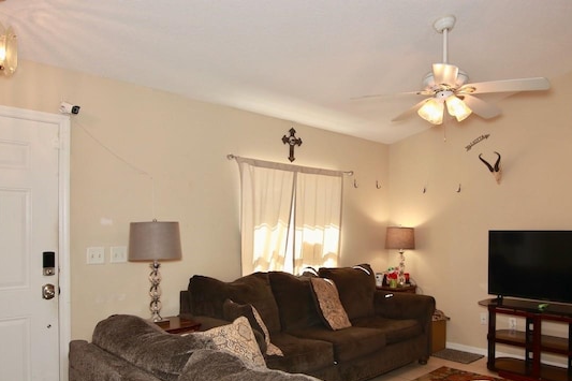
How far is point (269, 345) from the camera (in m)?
3.139
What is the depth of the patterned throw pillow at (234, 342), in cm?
226.6
